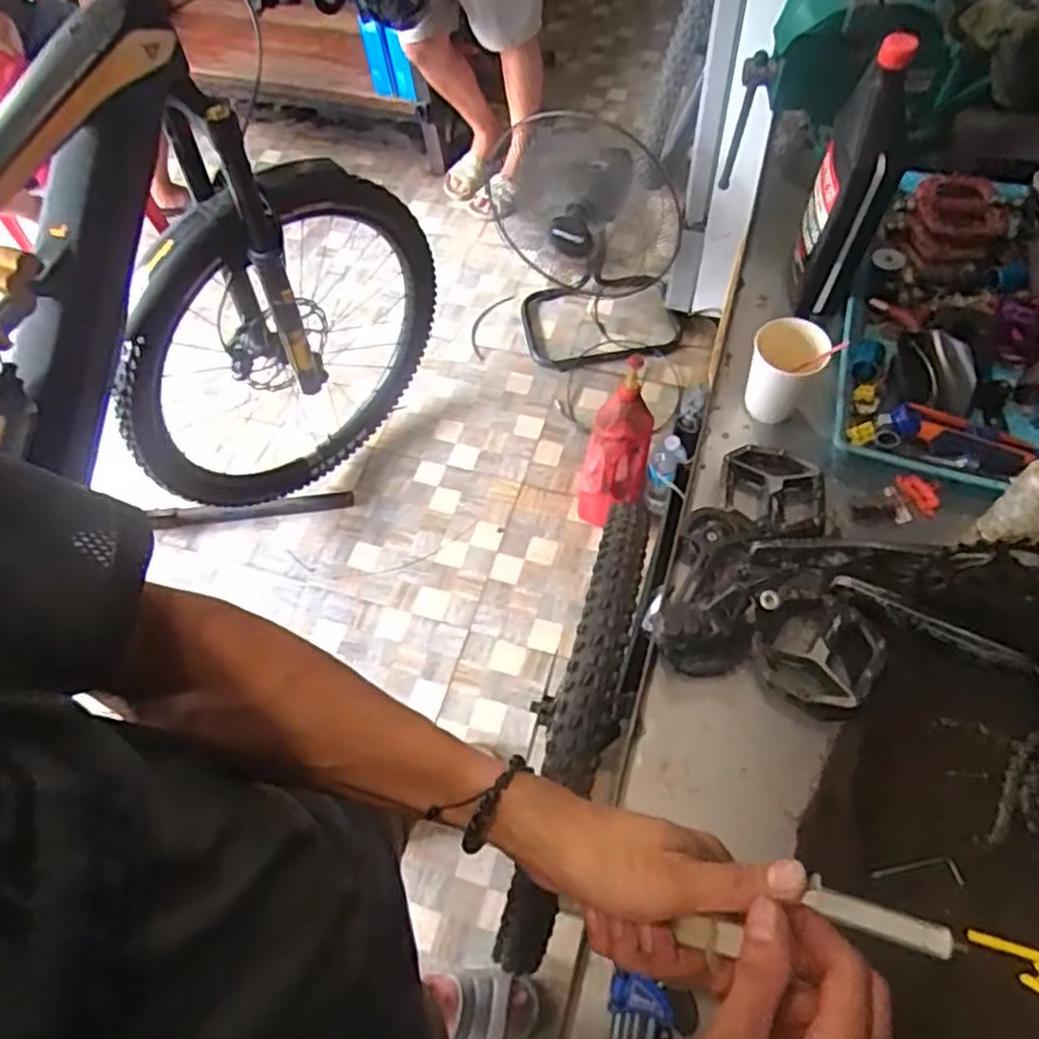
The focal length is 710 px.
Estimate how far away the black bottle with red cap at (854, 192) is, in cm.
74.0
